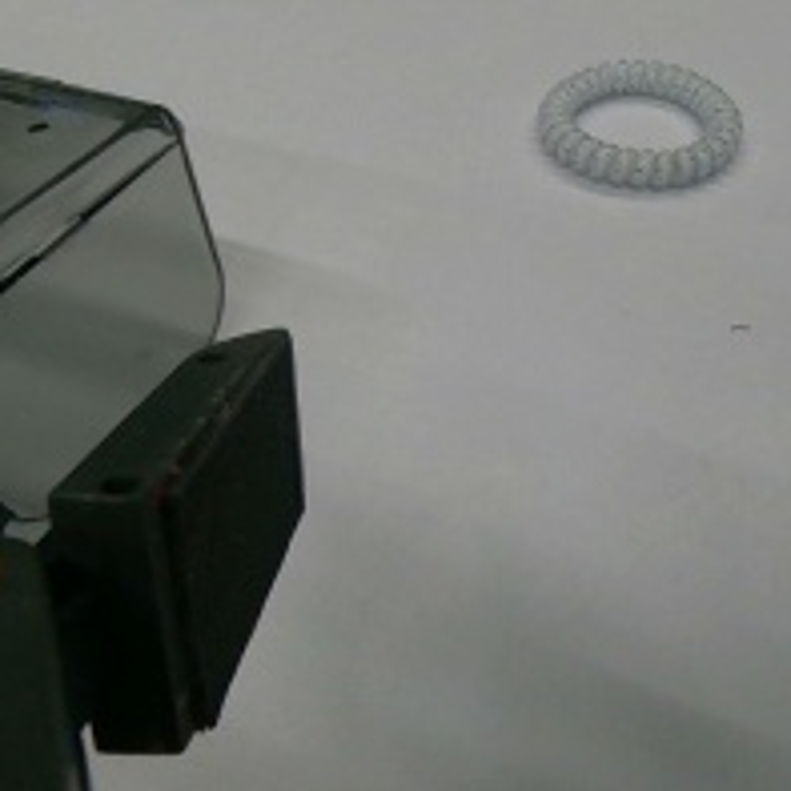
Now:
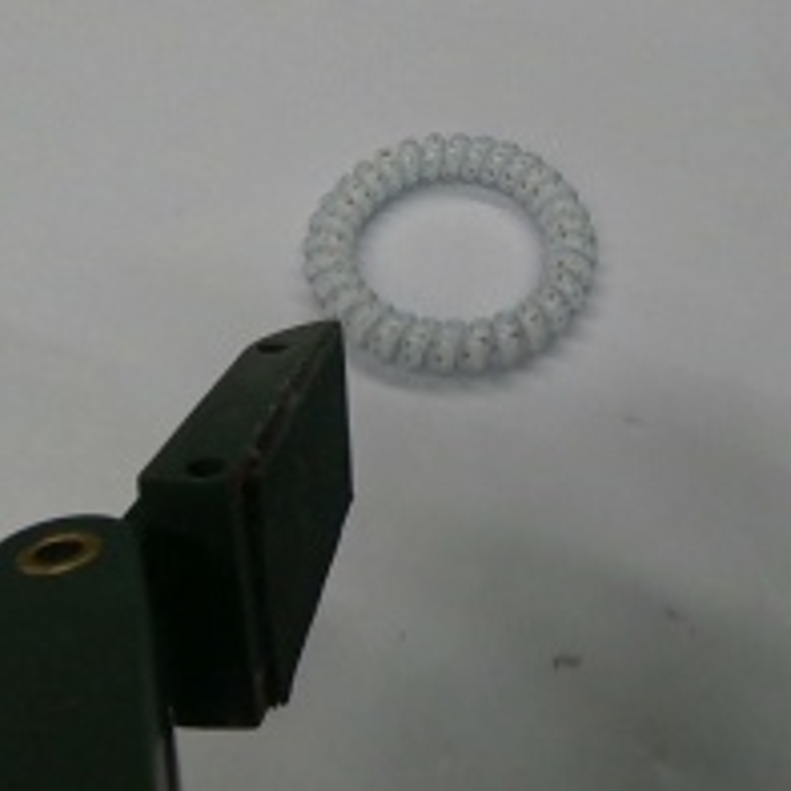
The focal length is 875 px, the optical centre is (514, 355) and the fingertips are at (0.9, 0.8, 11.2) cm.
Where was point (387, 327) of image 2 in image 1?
[601, 153]
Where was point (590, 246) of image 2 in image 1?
[738, 129]
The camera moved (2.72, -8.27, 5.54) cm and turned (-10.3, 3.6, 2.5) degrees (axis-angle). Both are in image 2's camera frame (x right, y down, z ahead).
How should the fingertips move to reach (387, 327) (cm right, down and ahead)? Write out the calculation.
Match in image 1: (601, 153)
Lens distortion: small
Corrected for the turn = (601, 153) rotated by (10.3, -3.6, -2.5) degrees = (536, -23)
Parallax in y = -23 − 327 = -350 px
Pixels from centre = -23 − 355 = -378 px
Depth = (focal length × move down − pixels from centre × move ahead) ÷ parallax = (875 × (-8.27) − (-378) × 5.54) ÷ (-350) = (-7236.25 − (-2094.12)) ÷ (-350) = -5142.13 ÷ (-350) = 14.7 cm
Right of the camera = (x − centre x) × depth ÷ focal length = (387 − 514) × 14.7 ÷ 875 = -2.1 cm
Down from the camera = (y − centre y) × depth ÷ focal length = (327 − 355) × 14.7 ÷ 875 = -0.5 cm
Offset = (right, down, depth) − fingertips = (-2.1, -0.5, 14.7) − (0.9, 0.8, 11.2) = (-3.0, -1.3, 3.5) cm
Between the fingers? no
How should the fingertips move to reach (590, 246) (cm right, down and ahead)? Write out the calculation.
Match in image 1: (738, 129)
Lens distortion: small
Corrected for the turn = (738, 129) rotated by (10.3, -3.6, -2.5) degrees = (679, -53)
Parallax in y = -53 − 246 = -299 px
Pixels from centre = -53 − 355 = -408 px
Depth = (focal length × move down − pixels from centre × move ahead) ÷ parallax = (875 × (-8.27) − (-408) × 5.54) ÷ (-299) = (-7236.25 − (-2260.32)) ÷ (-299) = -4975.93 ÷ (-299) = 16.6 cm
Right of the camera = (x − centre x) × depth ÷ focal length = (590 − 514) × 16.6 ÷ 875 = 1.4 cm
Down from the camera = (y − centre y) × depth ÷ focal length = (246 − 355) × 16.6 ÷ 875 = -2.1 cm
Offset = (right, down, depth) − fingertips = (1.4, -2.1, 16.6) − (0.9, 0.8, 11.2) = (0.5, -2.9, 5.4) cm
Between the fingers? no
